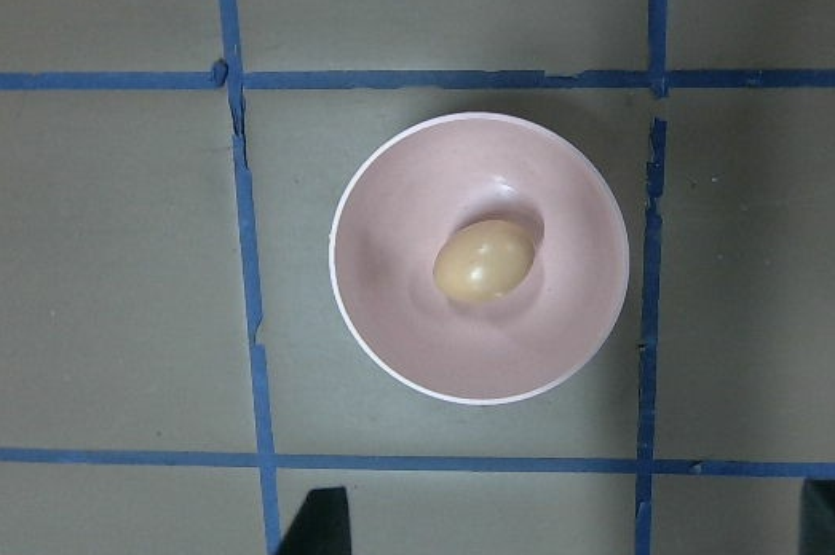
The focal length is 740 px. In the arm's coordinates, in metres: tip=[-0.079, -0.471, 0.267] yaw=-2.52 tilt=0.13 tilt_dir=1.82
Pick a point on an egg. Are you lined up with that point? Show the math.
Egg: at (484, 260)
Spot straight below the gripper: (556, 235)
Offset right in the image ≈ -0.039 m
Offset up in the image ≈ -0.009 m
Image right, in the arm's axes = (cos(yaw), sin(yaw)) = (cos(-2.52), sin(-2.52)) = (-0.813, -0.582)
Image up, in the arm's axes = (-sin(yaw), cos(yaw)) = (0.582, -0.813)
Move = offset right * image right + offset up * image up = -0.039 * (-0.813, -0.582) + (-0.009) * (0.582, -0.813) = (0.026, 0.030) m
Target = tip + move = (-0.079, -0.471) + (0.026, 0.030) = (-0.053, -0.441) m
Length of the move = sqrt(0.026^2 + 0.030^2) = 0.040 m
Lined up (within 0.02 m)? 0.040 >= 0.02, so no
